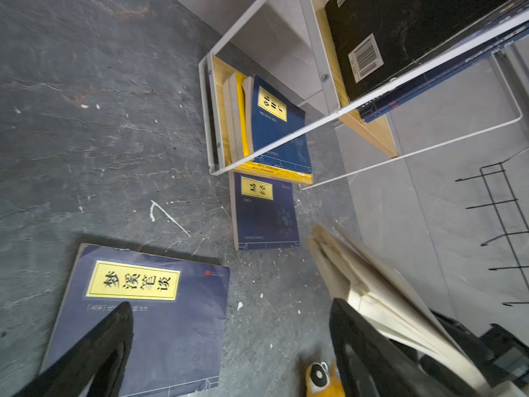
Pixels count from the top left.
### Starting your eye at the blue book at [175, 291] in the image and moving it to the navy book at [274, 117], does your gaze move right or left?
Right

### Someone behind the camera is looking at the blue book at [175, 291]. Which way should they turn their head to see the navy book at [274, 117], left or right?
Right

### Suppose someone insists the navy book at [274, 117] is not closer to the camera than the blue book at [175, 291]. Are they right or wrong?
Right

